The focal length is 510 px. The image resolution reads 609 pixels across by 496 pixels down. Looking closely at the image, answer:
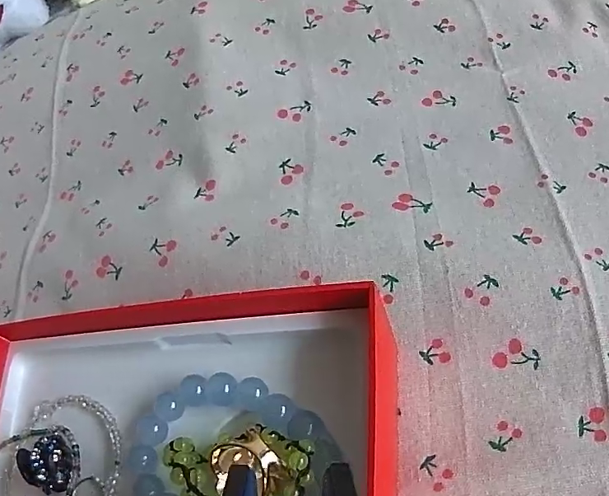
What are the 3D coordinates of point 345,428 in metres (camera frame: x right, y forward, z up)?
(0.013, 0.150, -0.056)

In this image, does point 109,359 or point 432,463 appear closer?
point 432,463

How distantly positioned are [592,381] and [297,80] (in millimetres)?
224

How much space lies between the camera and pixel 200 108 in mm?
293

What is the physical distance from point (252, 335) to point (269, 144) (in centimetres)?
13.3

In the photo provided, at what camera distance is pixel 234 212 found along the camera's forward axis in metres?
0.254

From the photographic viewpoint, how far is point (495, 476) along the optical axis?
6.31 inches

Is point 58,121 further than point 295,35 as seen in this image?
Yes

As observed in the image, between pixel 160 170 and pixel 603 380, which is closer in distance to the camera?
pixel 603 380

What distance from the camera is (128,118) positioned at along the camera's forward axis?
1.042 feet

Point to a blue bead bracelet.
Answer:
(205, 398)

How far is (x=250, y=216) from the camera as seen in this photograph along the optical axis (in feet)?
0.815

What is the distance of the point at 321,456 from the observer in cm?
14.5

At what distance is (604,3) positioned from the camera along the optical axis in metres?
0.258

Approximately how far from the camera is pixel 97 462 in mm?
173

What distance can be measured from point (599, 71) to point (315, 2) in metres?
0.179

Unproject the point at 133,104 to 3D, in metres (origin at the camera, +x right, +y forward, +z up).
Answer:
(-0.112, 0.319, 0.100)

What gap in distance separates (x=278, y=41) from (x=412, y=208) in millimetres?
149
